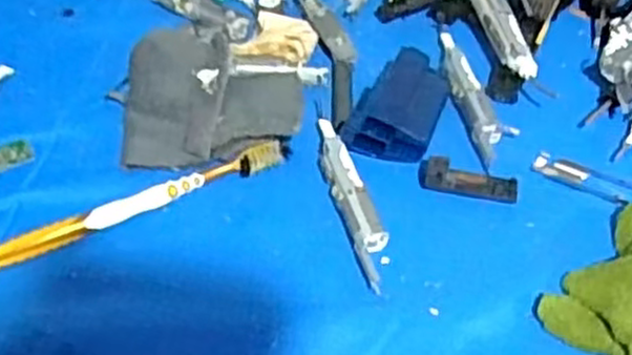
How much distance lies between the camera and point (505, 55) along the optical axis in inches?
21.25

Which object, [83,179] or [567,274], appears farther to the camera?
[83,179]

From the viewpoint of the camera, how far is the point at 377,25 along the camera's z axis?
59.7 centimetres

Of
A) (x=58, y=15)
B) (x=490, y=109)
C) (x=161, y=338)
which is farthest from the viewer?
(x=58, y=15)

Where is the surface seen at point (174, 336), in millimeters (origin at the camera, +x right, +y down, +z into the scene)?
(-72, 83, 421)

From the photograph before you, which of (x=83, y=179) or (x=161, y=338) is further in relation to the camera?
(x=83, y=179)

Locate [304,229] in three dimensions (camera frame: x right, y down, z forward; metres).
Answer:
(-0.006, 0.030, 0.465)

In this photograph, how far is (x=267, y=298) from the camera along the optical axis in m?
0.436

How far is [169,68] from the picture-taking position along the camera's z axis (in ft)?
1.733

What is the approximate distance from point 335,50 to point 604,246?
23.0cm

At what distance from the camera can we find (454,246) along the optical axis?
1.506 feet

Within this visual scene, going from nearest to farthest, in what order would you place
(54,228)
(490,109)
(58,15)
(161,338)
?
(161,338)
(54,228)
(490,109)
(58,15)

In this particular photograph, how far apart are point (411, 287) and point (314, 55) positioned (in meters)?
0.201

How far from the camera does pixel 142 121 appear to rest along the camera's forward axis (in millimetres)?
514

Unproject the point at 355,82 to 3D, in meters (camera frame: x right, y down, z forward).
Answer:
(0.028, -0.066, 0.551)

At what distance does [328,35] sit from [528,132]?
0.160 metres

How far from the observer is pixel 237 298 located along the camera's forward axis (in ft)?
1.430

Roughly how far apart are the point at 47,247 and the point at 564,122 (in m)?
0.335

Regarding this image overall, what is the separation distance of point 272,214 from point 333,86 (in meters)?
0.121

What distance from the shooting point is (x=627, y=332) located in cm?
40.0

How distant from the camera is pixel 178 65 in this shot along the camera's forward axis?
20.85 inches
